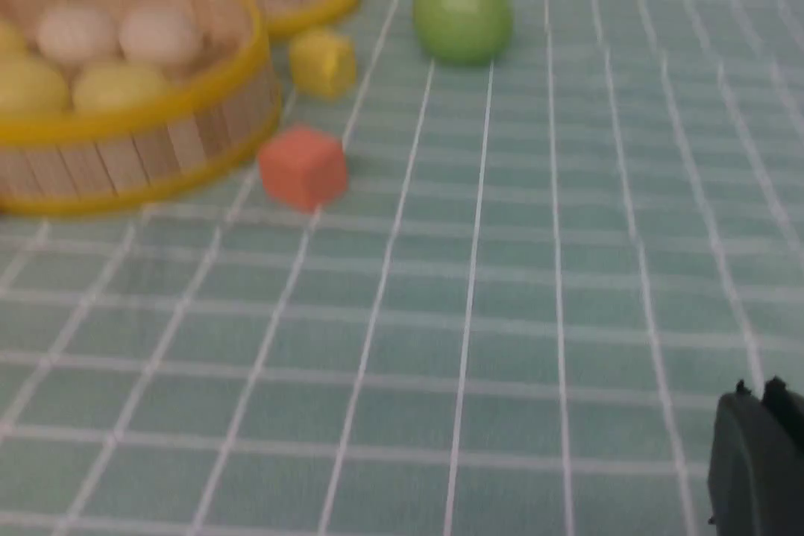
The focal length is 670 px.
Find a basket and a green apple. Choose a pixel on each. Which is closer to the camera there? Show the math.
Basket: at (94, 162), depth ≈ 38.4 cm
Green apple: at (462, 27), depth ≈ 53.3 cm
Comparison: 38.4 < 53.3
Closer: basket
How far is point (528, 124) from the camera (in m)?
0.50
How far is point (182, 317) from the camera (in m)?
0.37
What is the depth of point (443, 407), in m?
0.31
